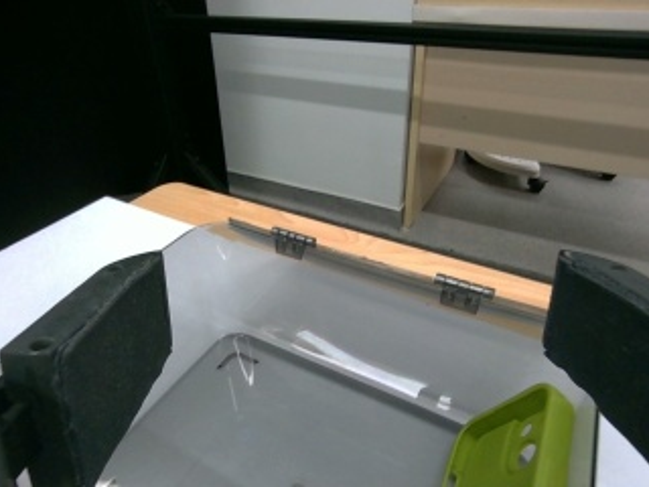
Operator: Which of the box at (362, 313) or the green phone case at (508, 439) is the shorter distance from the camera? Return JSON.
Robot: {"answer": "green phone case"}
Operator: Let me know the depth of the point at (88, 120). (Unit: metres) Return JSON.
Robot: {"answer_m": 1.32}
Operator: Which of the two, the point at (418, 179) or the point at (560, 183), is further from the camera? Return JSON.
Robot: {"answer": "point at (560, 183)"}
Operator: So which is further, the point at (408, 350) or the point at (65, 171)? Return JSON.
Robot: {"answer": "point at (65, 171)"}
